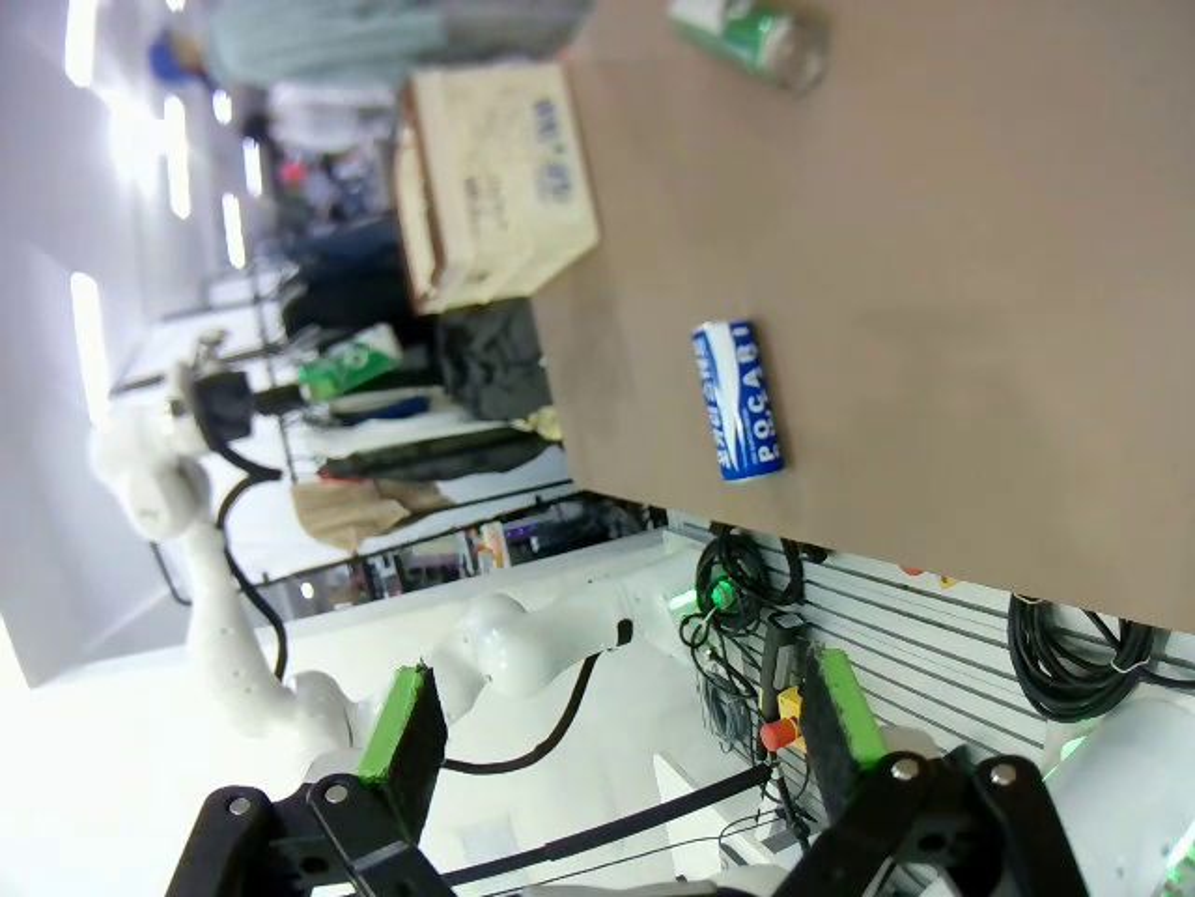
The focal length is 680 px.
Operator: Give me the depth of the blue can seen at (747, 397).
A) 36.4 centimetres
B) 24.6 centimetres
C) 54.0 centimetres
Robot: C) 54.0 centimetres
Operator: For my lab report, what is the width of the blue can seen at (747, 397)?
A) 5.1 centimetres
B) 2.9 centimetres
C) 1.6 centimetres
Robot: A) 5.1 centimetres
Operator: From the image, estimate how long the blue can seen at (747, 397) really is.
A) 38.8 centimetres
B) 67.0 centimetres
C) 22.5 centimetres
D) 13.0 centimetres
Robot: D) 13.0 centimetres
